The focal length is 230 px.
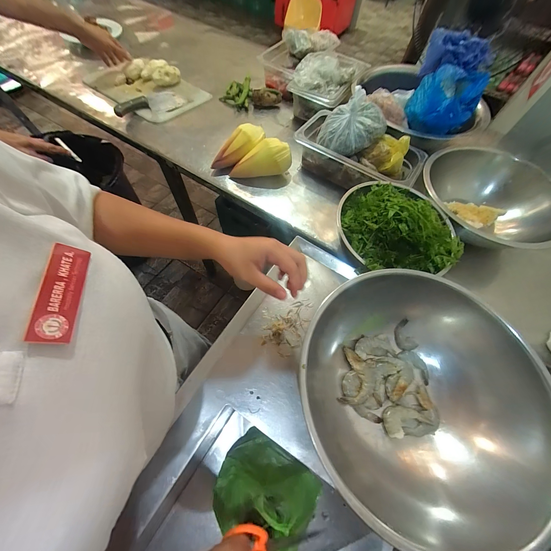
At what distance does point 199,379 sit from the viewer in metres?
0.366

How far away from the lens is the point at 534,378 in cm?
26.1

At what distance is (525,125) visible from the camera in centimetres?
93.5

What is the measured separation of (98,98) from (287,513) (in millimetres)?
1444

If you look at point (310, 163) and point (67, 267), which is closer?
point (67, 267)

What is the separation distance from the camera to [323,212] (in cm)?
62.5

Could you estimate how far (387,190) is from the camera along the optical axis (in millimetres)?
495

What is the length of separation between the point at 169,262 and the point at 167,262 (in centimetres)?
1.1

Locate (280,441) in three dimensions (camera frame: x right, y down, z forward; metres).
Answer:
(0.007, 0.245, 0.344)

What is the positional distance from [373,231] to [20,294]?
0.477 m

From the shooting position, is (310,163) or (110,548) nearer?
(110,548)

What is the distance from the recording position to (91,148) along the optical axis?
1.059 metres

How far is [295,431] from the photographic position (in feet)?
1.129

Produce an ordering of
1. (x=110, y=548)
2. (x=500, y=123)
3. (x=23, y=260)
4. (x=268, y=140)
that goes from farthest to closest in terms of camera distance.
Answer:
(x=500, y=123) → (x=268, y=140) → (x=110, y=548) → (x=23, y=260)

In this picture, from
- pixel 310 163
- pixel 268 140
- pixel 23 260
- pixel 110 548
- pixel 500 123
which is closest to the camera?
pixel 23 260

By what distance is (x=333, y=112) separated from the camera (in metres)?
0.634

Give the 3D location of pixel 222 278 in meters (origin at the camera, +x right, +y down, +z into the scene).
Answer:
(-0.332, 0.017, 1.452)

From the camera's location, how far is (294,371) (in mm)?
382

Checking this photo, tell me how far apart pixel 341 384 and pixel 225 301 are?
105.6cm

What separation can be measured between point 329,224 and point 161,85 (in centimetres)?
77.8

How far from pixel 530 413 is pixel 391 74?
1.054m

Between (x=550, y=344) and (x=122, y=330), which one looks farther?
(x=550, y=344)

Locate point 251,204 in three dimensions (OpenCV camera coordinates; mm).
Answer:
(-65, -193, 630)
